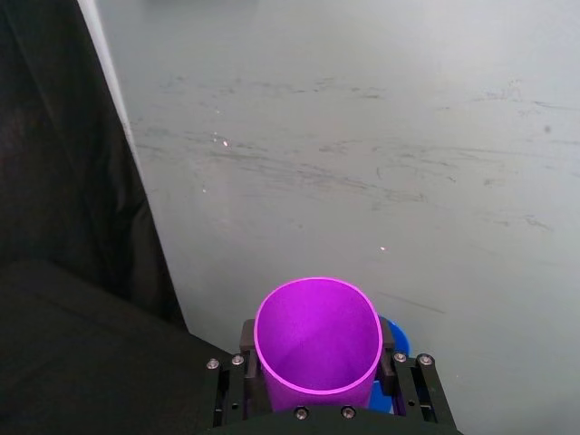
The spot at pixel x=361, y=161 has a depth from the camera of 534 millimetres.
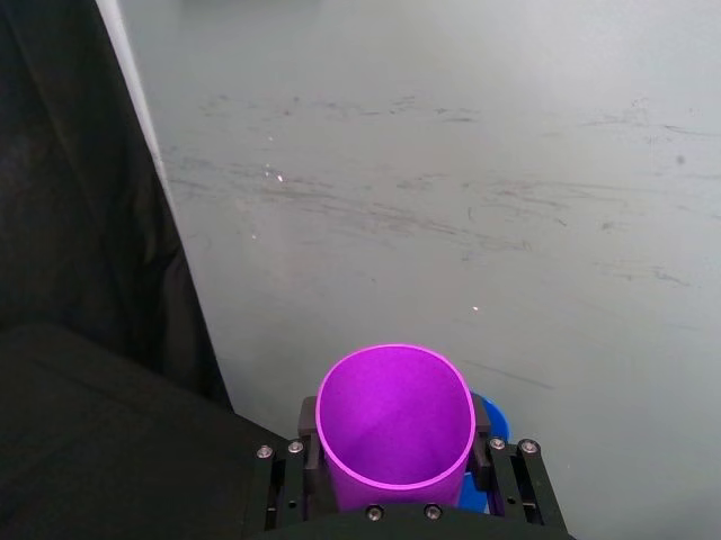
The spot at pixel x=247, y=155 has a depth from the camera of 702 millimetres.
